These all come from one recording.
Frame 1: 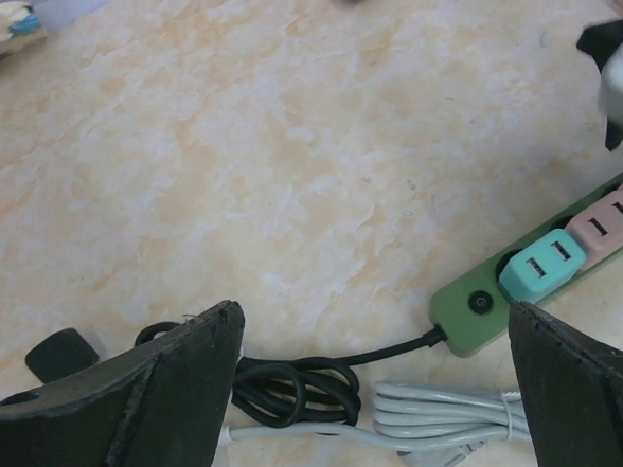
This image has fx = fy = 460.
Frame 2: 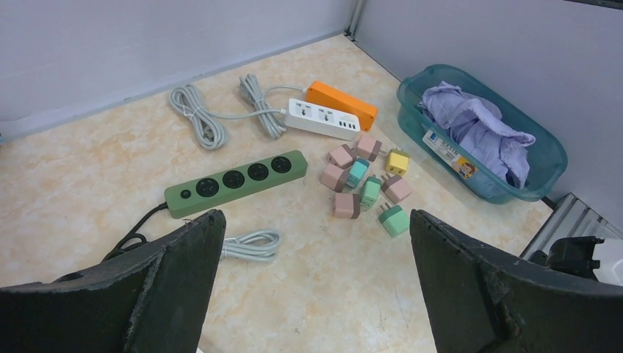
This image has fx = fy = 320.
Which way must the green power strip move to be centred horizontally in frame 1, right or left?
left
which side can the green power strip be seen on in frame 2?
left
